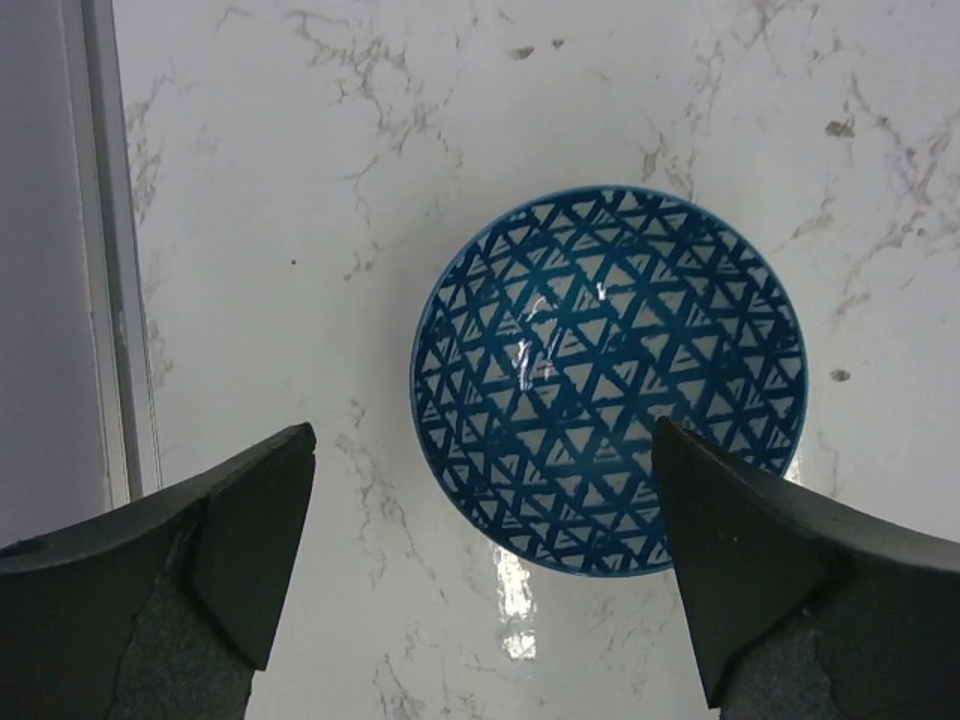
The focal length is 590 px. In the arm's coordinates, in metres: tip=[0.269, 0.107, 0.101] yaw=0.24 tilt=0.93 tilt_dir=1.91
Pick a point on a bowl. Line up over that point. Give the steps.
Bowl: pixel (611, 308)
Spot straight below the gripper: (509, 419)
Offset right in the picture ≈ 0.038 m
Offset up in the picture ≈ 0.040 m
Picture right, in the arm's axes = (cos(yaw), sin(yaw)) = (cos(0.24), sin(0.24)) = (0.971, 0.238)
Picture up, in the arm's axes = (-sin(yaw), cos(yaw)) = (-0.238, 0.971)
Move = offset right × picture right + offset up × picture up = 0.038 × (0.971, 0.238) + 0.040 × (-0.238, 0.971) = (0.027, 0.048) m
Goal = tip + move = (0.269, 0.107) + (0.027, 0.048) = (0.296, 0.155) m
Length of the move = √(0.027² + 0.048²) = 0.055 m
Lined up already (within 0.02 m)? 0.055 ≥ 0.02, so no
